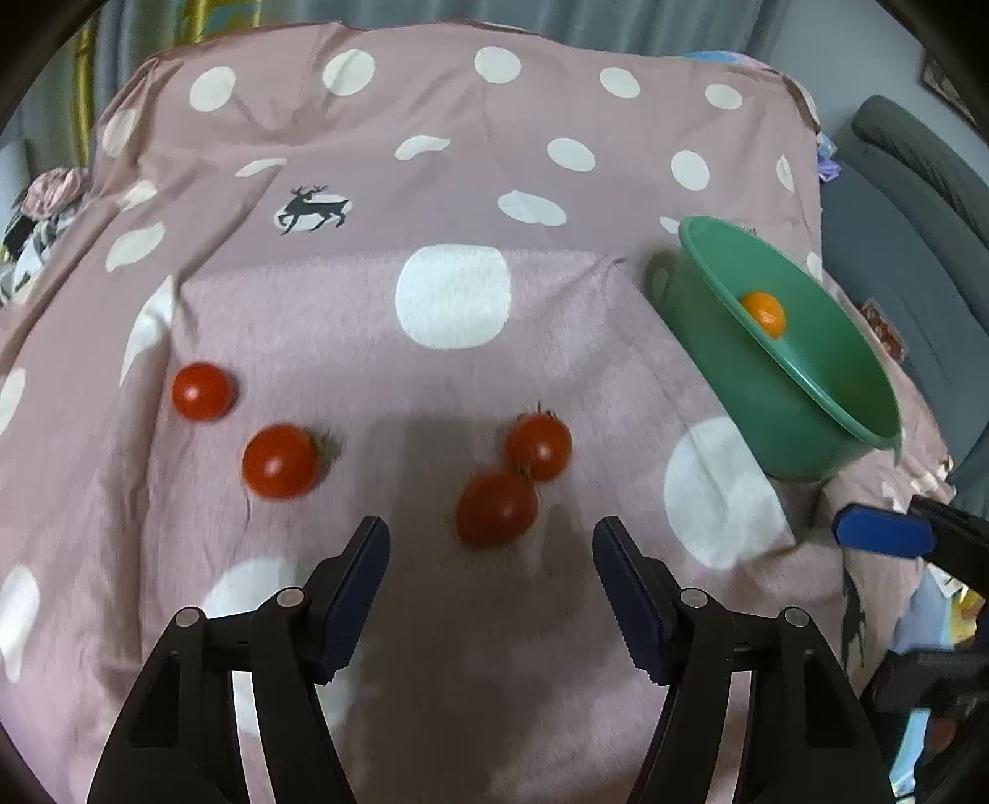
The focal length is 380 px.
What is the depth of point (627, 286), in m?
0.21
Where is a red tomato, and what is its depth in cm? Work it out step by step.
Position in the image: (499, 503)
Opposite edges: (457, 507), (538, 507)
Apparent size = 538 - 457 = 81 px
Actual size: about 2.9 cm
Depth = focal length * actual size / apparent size = 380 * 2.9 / 81 = 13.6 cm
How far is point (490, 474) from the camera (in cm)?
13.7
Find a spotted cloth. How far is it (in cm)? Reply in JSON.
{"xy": [407, 232], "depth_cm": 25.1}
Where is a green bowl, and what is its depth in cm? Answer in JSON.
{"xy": [811, 400], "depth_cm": 12.5}
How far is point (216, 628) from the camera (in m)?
0.06
